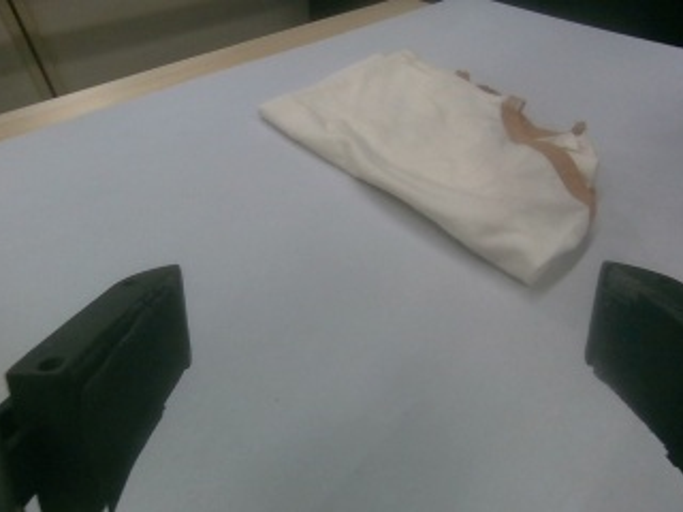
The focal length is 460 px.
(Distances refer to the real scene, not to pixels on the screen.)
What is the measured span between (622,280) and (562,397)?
11.7cm

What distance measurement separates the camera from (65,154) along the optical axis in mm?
314

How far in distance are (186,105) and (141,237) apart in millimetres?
156

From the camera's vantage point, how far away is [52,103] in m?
0.419

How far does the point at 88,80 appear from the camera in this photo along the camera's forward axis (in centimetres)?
134.0

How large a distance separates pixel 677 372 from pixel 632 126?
32.3cm

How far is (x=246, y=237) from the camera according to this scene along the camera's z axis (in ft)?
0.821

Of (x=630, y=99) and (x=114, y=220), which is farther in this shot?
(x=630, y=99)

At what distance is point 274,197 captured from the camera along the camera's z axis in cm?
27.6

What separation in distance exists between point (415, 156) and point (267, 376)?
17.2 cm

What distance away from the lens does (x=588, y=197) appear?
240mm

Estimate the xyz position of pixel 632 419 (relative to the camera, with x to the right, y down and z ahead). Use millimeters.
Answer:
(109, 61, 173)

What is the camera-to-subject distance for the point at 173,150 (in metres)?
0.315

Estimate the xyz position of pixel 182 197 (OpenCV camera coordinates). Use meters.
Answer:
(-0.095, -0.035, 0.277)

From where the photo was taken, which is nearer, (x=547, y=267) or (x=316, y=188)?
(x=547, y=267)

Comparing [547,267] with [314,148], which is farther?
[314,148]

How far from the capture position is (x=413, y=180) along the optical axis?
263 millimetres

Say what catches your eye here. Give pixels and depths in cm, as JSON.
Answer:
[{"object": "folded cream garment", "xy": [445, 161], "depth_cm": 28.7}]
